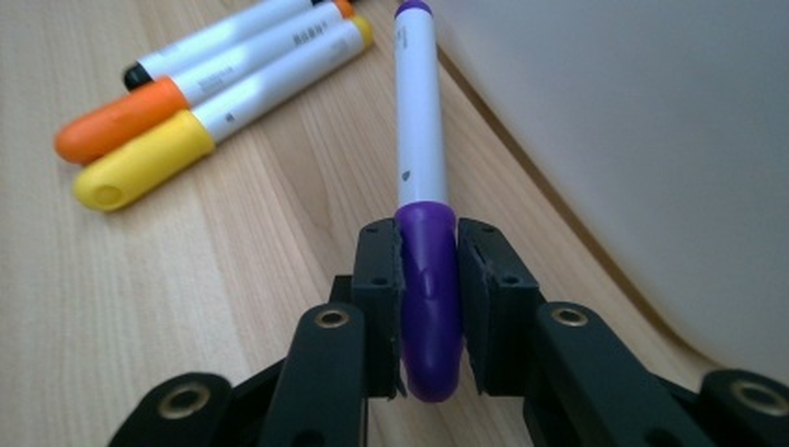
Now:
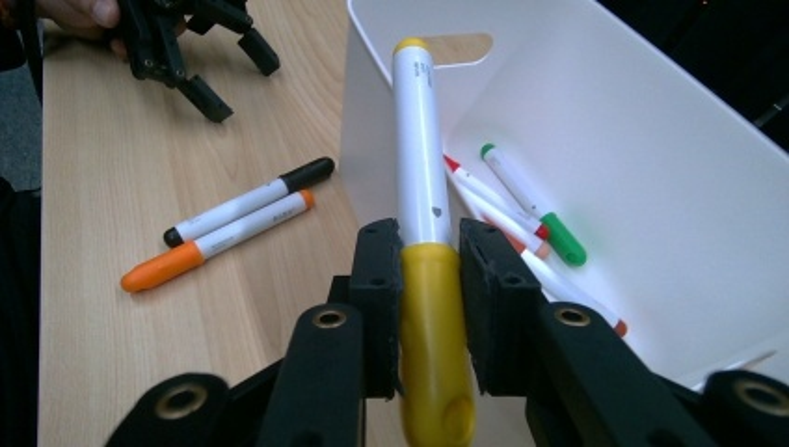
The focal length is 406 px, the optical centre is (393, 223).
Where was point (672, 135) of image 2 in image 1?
out of view
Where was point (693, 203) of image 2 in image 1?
out of view
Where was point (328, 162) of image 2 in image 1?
out of view
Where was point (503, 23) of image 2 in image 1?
out of view
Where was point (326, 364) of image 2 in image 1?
on the gripper
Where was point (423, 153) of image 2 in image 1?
moved
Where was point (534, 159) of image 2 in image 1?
out of view
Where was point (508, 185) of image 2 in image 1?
out of view
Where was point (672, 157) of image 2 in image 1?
out of view
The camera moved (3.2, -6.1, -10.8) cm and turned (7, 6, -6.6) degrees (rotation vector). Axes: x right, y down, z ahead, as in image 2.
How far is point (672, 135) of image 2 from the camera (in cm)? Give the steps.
In image 1: out of view, so can't triangulate
Depth by eye ≈ 24.8 cm
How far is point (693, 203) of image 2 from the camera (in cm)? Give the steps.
In image 1: out of view, so can't triangulate
Depth by eye ≈ 24.8 cm
